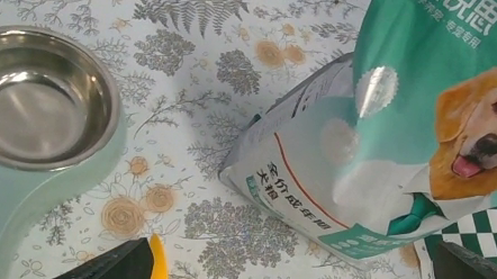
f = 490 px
Is the bag near x=493, y=106 beyond where the jaws end up after a 5 in advance along their pointing direction?
yes
left/right distance from the fingertips to the bag near x=493, y=106
Tell me briefly.
Close to 5.7 in right.
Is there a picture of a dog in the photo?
Yes, a dog is pictured at the right edge.
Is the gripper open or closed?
The gripper looks open, with its two dark jaws far apart at the bottom edge.
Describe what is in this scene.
A shiny metal bowl set in a pale green holder is on the left. On the right is a large green and white plastic bag with Chinese writing, and part of a green and white checkered item shows below it.
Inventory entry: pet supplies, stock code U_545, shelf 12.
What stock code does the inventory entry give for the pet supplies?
Stock code U_545
